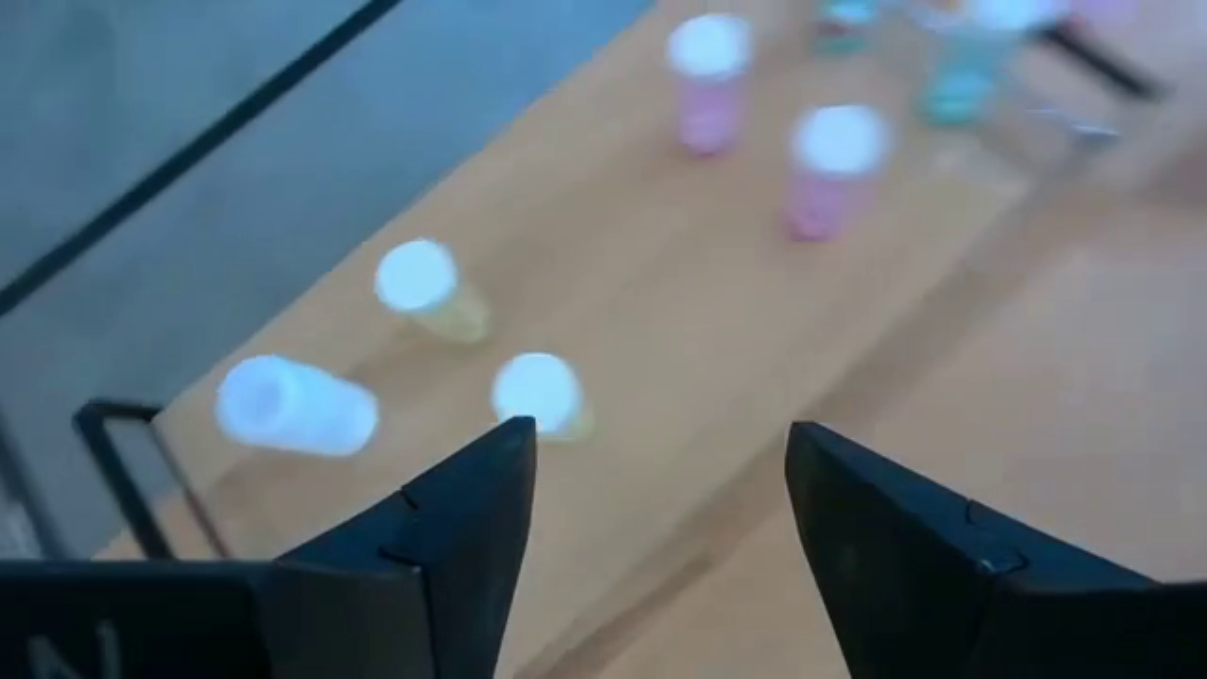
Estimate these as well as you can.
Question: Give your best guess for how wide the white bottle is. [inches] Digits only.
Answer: 1.3

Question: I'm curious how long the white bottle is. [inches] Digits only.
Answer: 2.6

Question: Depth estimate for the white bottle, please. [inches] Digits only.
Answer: 8.5

